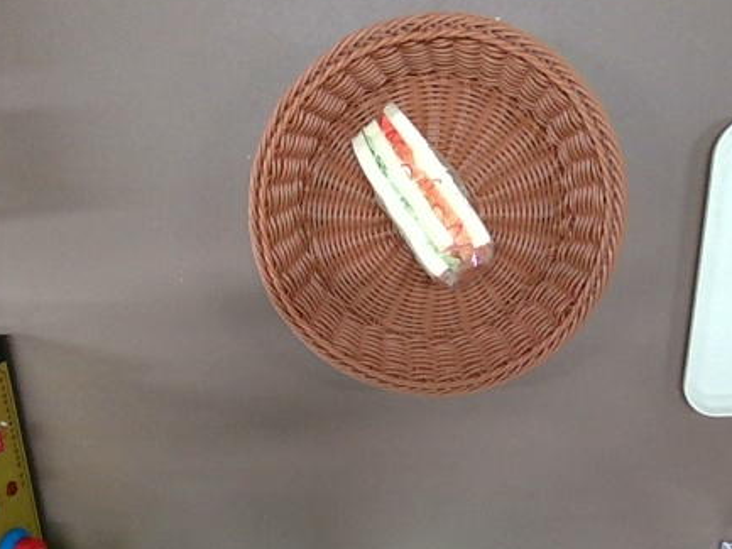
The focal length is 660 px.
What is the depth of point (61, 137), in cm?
54.9
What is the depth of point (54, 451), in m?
0.650
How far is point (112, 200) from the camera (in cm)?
56.5
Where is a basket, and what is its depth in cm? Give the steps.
Position in the image: (504, 108)
Opposite edges: (437, 14), (437, 394)
Size in the image = 394 - 14 = 380 px
Physical size ≈ 29.1 cm
Depth = focal length · physical size / size in the image = 660 · 29.1 / 380 = 50.5 cm
